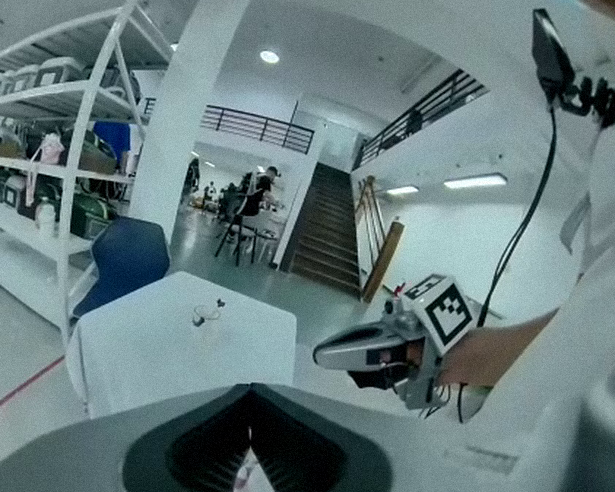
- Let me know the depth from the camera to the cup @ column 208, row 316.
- 0.57 meters
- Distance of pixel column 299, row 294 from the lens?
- 2.81 meters
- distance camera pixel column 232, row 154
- 5.92 meters
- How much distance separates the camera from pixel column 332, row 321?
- 2.39 meters
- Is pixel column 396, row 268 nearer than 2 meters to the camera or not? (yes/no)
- no
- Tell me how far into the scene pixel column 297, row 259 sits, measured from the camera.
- 3.63 meters
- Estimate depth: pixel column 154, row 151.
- 1.09 meters
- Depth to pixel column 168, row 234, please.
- 1.33 meters
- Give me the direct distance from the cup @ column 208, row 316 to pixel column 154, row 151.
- 1.13 meters
